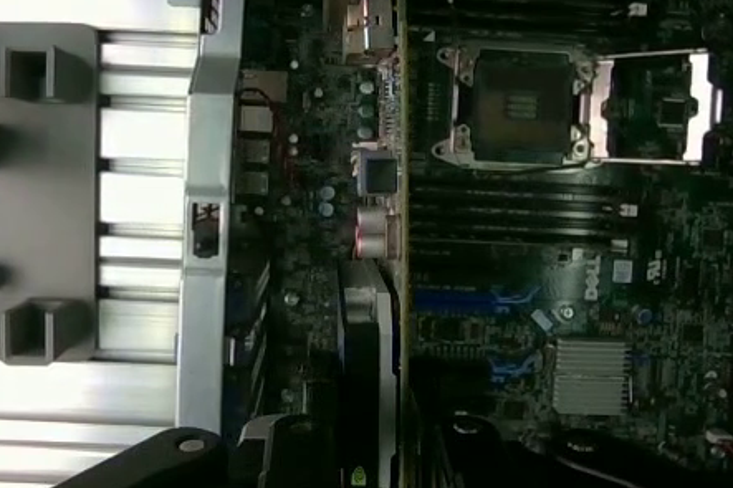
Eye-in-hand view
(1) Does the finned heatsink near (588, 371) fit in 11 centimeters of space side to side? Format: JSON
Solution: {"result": true}
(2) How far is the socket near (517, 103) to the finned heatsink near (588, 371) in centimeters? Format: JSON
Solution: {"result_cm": 16.5}
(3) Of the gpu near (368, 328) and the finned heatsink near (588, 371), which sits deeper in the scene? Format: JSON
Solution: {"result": "finned heatsink"}
